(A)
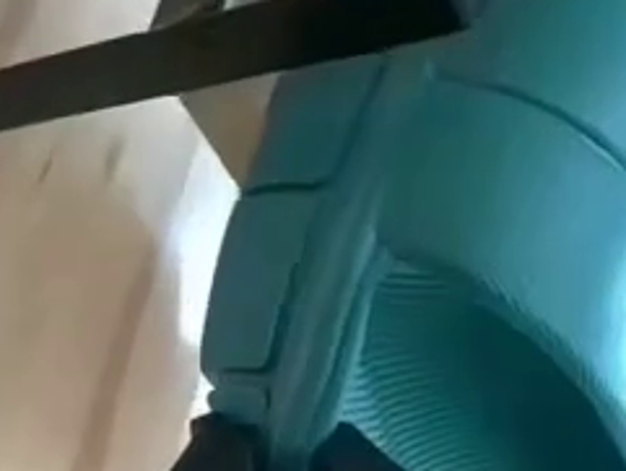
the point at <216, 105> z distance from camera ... 5.1 inches.
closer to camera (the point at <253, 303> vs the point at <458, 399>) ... The point at <253, 303>.
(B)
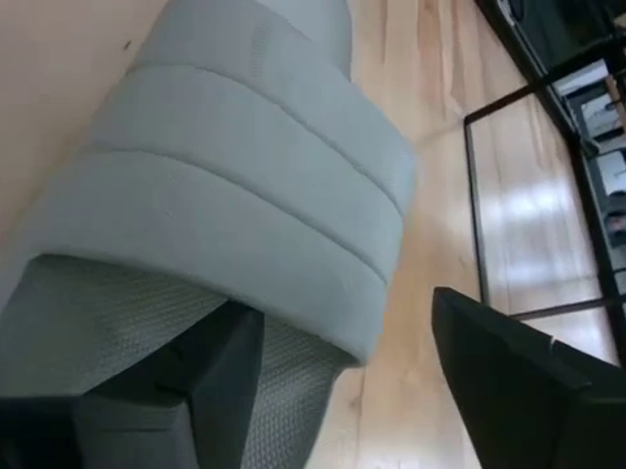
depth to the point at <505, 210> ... 16.1 inches.
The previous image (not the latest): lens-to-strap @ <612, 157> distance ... 4.5 inches.
